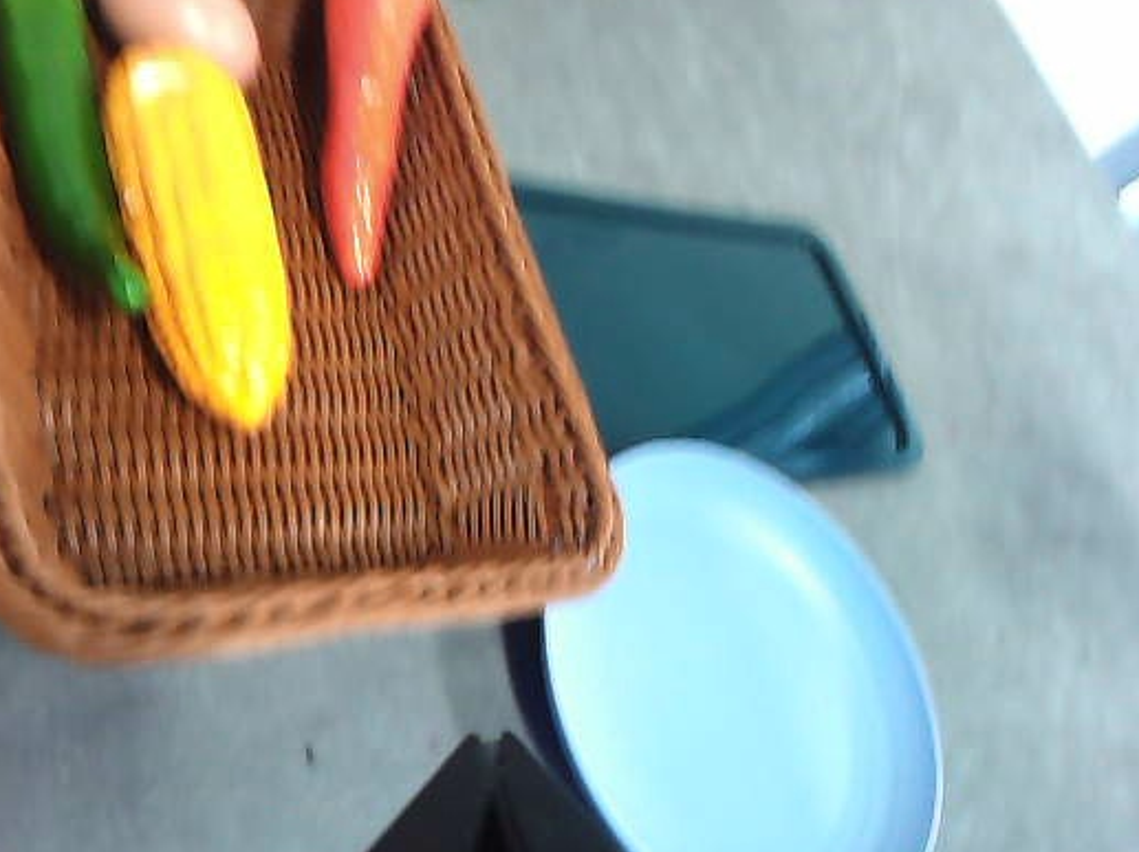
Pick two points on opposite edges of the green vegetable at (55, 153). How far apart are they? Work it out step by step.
Physical span ~ 2.8 cm
Edges: (14, 163), (104, 143)
Span in pixels = sqrt((104 - 14)**2 + (163 - 143)**2) = 92 px
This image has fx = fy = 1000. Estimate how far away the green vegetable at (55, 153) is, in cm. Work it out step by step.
Distance from the camera = focal length * physical span / span in pixels = 1000 * 2.8 / 92 = 30.4 cm
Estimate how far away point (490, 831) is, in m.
0.106
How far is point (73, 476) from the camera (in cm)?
30.2
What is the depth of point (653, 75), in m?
0.595
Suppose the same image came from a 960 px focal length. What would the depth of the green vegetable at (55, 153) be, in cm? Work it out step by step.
Distance from the camera = focal length * physical span / span in pixels = 960 * 2.8 / 92 = 29.2 cm
